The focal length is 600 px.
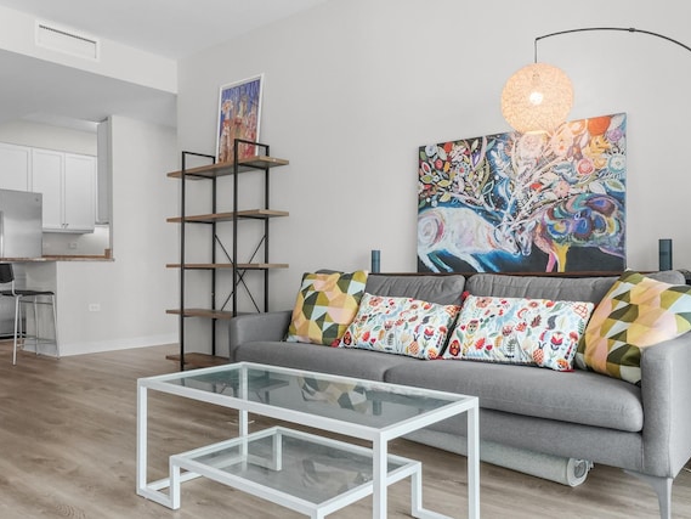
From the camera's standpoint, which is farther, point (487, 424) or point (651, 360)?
point (487, 424)

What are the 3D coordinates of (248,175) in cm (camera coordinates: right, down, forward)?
(-80, -69, 495)

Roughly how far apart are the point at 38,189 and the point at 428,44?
5.76 metres

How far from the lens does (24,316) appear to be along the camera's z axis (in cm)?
699

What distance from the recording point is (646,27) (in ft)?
9.96

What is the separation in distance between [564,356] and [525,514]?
703mm

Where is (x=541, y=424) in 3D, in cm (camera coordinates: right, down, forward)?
(75, 63, 230)

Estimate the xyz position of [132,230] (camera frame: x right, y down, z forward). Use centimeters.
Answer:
(-232, -32, 658)

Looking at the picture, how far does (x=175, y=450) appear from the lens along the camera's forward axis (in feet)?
9.39

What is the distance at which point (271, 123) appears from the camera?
4787 millimetres

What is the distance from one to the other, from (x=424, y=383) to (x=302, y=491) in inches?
35.9

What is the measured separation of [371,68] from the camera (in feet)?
13.6

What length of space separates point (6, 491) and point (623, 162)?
3.16 meters

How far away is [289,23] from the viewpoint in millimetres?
4681

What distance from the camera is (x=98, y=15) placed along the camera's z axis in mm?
4600

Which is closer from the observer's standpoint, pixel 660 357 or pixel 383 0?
pixel 660 357

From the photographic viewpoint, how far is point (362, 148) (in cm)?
417

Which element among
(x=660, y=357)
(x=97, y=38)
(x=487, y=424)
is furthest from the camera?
(x=97, y=38)

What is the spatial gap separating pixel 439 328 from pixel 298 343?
35.6 inches

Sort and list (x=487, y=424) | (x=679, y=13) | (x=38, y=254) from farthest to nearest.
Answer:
1. (x=38, y=254)
2. (x=679, y=13)
3. (x=487, y=424)

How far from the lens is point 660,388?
2.02 m

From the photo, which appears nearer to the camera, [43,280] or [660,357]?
[660,357]

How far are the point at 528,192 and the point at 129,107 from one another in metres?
4.35
